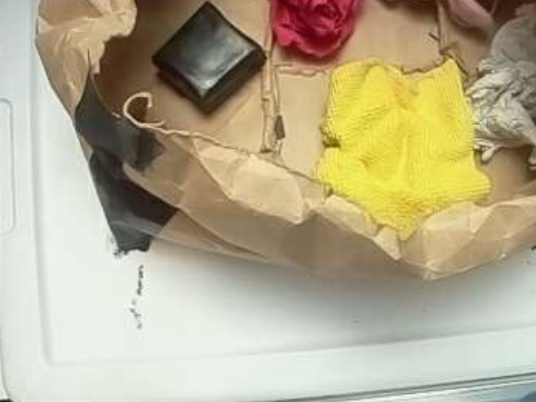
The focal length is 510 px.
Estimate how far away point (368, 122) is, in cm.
27.8
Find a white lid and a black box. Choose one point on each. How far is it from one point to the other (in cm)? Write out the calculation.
White lid: pixel (339, 316), depth ≈ 29.0 cm
Black box: pixel (208, 54), depth ≈ 28.1 cm
Difference in the image plane ≈ 16.4 cm
Depth difference = 29.0 - 28.1 = 0.9 cm
Straight-line distance = sqrt(difference in the image plane^2 + depth difference^2) = sqrt(16.4^2 + 0.9^2) = 16.4 cm
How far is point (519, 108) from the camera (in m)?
0.27
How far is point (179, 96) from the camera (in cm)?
29.9
